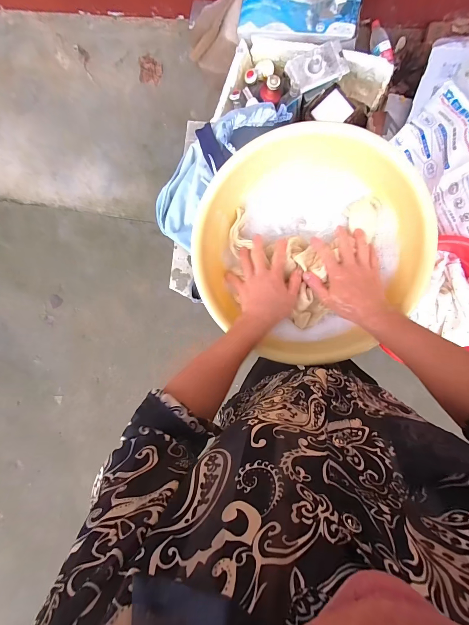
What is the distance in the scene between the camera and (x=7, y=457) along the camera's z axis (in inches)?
61.29

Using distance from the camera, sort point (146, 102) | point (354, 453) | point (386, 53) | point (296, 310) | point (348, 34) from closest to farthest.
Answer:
point (354, 453), point (296, 310), point (348, 34), point (386, 53), point (146, 102)

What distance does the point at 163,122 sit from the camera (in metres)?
1.486

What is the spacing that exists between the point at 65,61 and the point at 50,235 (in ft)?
3.183

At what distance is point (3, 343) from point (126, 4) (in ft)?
6.246

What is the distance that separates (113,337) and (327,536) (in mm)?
1483

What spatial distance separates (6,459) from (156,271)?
132.8cm

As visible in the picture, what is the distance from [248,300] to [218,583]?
375 mm

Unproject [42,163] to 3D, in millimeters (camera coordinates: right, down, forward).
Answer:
(-1062, -825, 1583)

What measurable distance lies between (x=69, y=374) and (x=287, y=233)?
1504mm

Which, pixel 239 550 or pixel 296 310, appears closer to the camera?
pixel 239 550

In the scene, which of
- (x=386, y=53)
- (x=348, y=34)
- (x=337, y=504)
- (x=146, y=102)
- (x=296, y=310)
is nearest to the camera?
(x=337, y=504)

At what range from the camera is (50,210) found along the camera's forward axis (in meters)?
1.571

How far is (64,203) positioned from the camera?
5.217 feet

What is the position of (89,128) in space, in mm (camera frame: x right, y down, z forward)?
(-776, -986, 1534)

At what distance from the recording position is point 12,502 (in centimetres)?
160.4

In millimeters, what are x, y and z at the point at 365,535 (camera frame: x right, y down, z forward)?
(86, 148, 189)

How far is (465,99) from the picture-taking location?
572mm

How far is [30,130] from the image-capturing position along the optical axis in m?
1.599

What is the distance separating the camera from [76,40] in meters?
1.570

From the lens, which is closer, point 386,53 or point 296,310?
point 296,310

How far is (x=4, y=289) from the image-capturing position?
61.20 inches

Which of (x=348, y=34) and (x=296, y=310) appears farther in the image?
(x=348, y=34)
